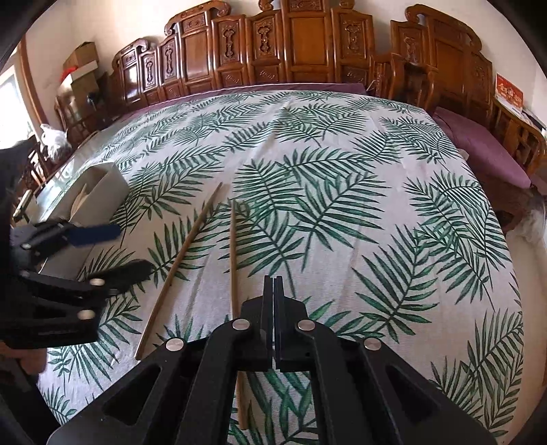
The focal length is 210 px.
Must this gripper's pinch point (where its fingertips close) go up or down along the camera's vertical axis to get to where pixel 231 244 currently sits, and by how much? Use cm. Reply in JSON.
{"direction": "up", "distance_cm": 2.5}

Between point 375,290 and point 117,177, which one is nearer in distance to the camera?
point 375,290

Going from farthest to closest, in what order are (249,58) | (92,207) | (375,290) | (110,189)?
(249,58) → (110,189) → (92,207) → (375,290)

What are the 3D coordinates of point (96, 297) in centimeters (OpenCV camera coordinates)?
(-10.6, 4.0, 8.9)

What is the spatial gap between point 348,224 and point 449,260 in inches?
4.38

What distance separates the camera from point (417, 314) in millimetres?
126

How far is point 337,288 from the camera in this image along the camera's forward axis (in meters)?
0.152

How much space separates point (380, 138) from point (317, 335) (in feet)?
1.051

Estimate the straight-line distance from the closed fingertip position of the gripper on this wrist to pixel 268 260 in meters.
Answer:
0.047

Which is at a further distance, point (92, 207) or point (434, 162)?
point (434, 162)

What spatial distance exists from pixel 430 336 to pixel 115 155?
651mm

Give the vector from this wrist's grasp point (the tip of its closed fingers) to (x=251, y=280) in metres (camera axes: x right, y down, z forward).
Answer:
(-0.017, 0.003, 0.035)

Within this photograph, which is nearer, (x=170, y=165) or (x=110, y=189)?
(x=110, y=189)

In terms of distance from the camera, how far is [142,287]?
6.65 inches

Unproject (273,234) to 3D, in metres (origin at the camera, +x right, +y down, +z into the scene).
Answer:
(0.001, 0.003, 0.190)

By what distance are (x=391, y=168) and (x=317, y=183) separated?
0.109 m

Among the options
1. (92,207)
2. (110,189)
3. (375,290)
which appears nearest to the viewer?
(375,290)

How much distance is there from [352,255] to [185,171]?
0.242 metres

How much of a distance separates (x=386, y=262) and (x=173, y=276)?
7.37 inches

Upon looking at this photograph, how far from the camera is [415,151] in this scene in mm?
255

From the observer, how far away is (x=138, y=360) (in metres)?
0.124

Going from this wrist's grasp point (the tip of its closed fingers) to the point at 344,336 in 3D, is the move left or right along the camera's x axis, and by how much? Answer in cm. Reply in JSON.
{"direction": "right", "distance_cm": 4.9}

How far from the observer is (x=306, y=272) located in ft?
0.535

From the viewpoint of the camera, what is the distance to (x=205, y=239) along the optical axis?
19.5 centimetres

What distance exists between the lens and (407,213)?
186 millimetres

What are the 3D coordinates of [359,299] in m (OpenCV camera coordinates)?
(0.066, 0.051, 0.143)

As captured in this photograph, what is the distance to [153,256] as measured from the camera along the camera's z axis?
7.49 inches
